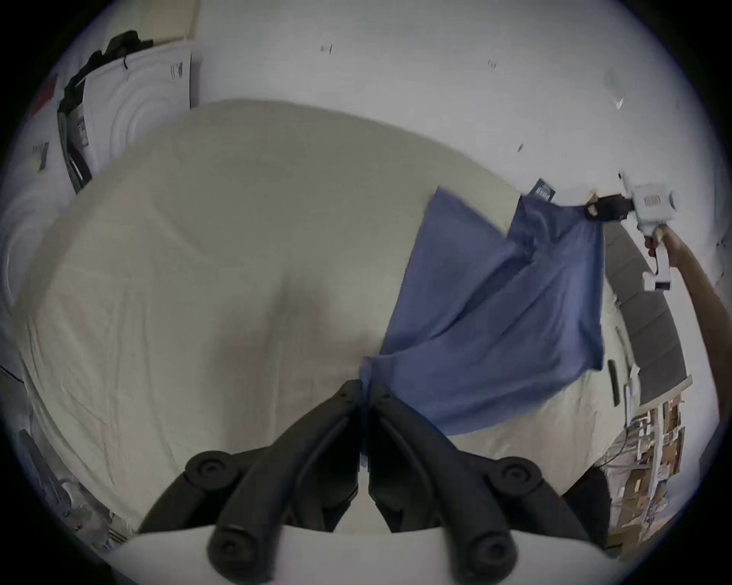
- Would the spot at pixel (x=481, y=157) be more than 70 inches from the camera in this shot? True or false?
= False
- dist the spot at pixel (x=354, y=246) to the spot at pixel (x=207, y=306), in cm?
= 17.1
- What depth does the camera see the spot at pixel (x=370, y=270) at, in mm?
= 239
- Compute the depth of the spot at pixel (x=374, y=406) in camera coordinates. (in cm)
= 8.3
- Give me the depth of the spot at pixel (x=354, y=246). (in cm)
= 25.0
